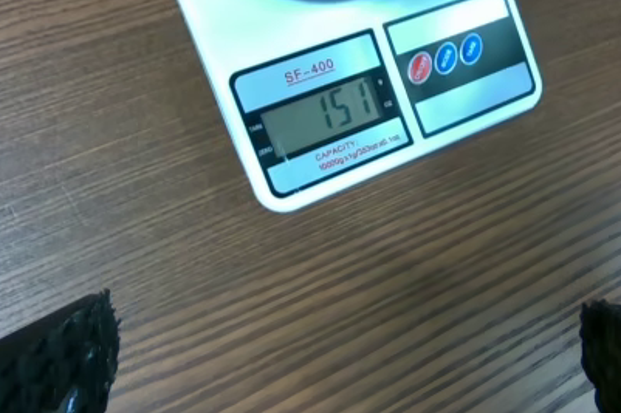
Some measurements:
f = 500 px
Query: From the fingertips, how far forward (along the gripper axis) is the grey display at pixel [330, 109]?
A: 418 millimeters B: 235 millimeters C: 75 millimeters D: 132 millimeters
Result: D: 132 millimeters
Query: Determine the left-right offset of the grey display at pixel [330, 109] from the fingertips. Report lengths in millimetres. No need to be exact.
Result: left: 13 millimeters
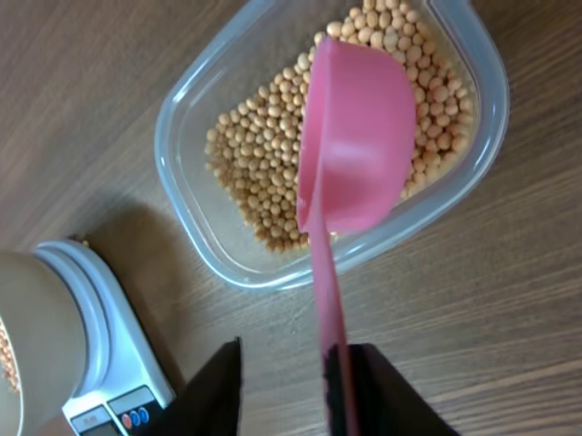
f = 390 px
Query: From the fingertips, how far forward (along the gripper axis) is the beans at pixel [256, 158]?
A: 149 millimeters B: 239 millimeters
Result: A: 149 millimeters
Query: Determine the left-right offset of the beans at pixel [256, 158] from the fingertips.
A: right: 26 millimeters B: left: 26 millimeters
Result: B: left: 26 millimeters
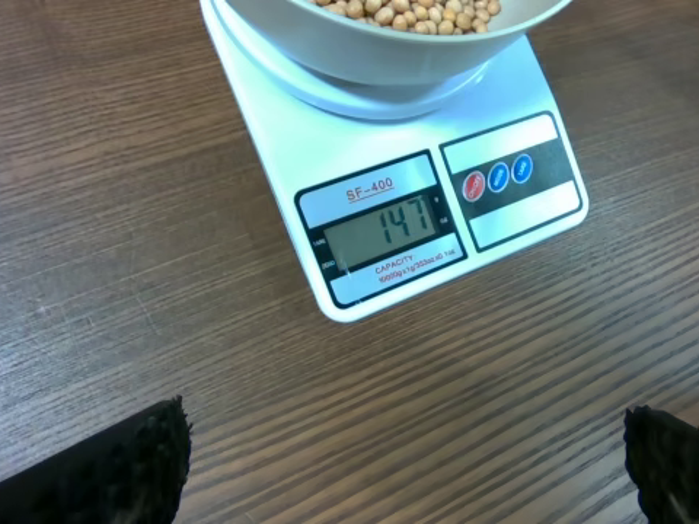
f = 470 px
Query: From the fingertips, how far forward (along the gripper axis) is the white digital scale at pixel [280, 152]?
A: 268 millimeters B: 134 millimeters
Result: B: 134 millimeters
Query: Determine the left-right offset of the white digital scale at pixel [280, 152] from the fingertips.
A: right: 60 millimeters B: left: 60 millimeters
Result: B: left: 60 millimeters
